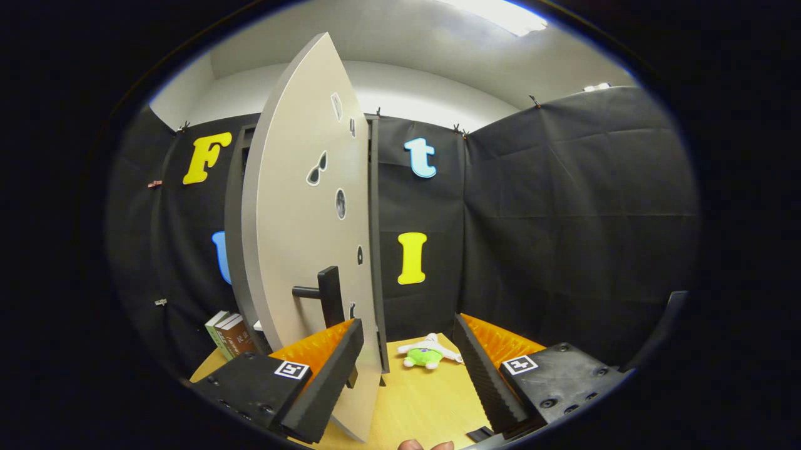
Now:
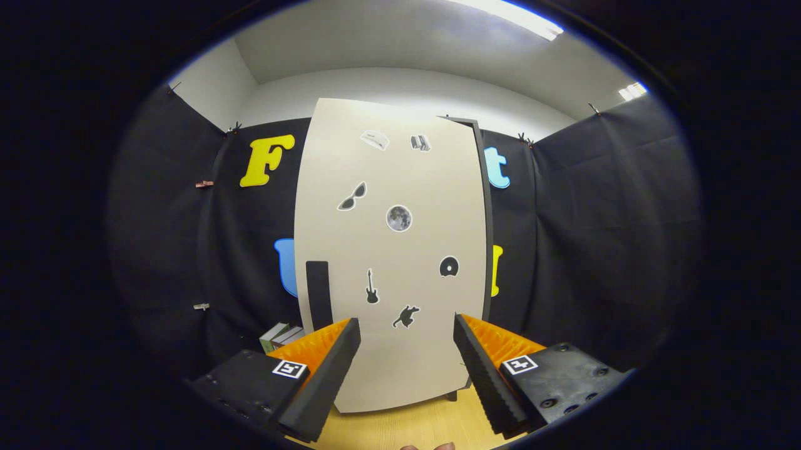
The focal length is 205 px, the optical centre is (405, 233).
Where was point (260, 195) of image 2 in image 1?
[200, 192]
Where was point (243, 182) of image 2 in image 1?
[185, 180]
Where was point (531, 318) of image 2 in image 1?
[464, 307]
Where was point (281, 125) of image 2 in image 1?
[222, 122]
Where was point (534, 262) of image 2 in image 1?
[462, 249]
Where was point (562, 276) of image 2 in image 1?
[490, 263]
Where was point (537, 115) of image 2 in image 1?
[479, 106]
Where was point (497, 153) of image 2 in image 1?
[426, 144]
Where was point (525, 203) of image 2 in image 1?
[452, 192]
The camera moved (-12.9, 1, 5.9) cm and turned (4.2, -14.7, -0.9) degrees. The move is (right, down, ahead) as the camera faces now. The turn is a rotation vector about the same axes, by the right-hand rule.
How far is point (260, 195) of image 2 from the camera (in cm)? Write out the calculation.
Same point in image 1: (200, 192)
Lens distortion: too large to triangulate
Estimated depth ≈ 74.3 cm
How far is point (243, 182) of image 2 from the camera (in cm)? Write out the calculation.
Same point in image 1: (185, 180)
Lens distortion: too large to triangulate
Estimated depth ≈ 72.0 cm
